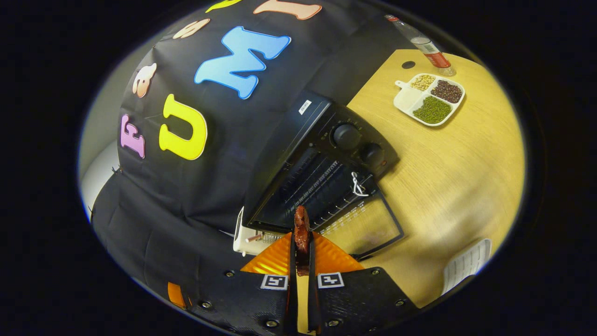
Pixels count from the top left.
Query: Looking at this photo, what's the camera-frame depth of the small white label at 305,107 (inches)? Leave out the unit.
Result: 9.1
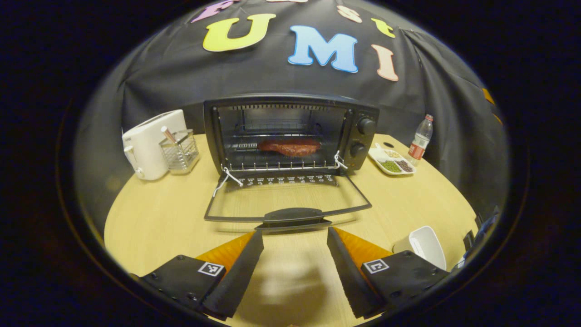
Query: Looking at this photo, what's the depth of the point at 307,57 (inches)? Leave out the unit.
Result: 18.3
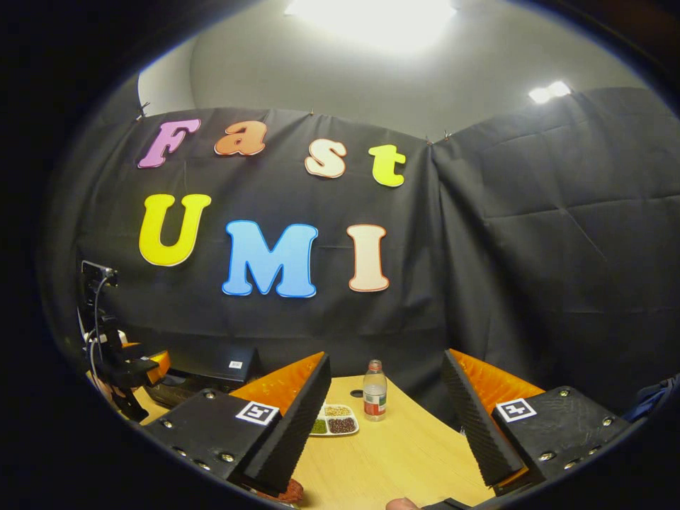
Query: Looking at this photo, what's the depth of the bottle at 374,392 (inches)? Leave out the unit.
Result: 17.0
